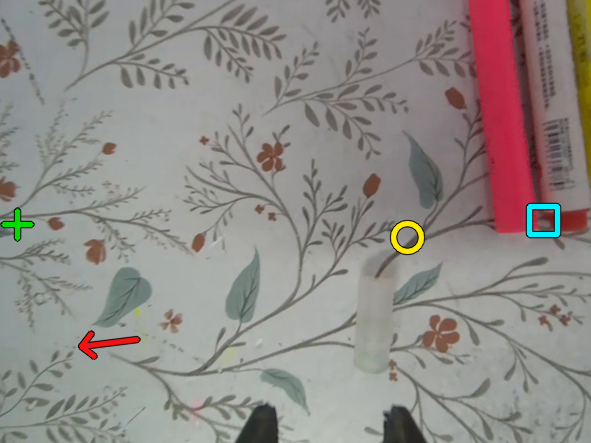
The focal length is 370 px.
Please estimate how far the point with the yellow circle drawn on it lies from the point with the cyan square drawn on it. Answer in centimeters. 5.8 centimeters
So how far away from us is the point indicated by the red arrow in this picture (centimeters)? 19.3 centimeters
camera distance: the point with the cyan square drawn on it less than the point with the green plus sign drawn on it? Yes
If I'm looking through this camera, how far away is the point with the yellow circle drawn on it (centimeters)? 15.9 centimeters
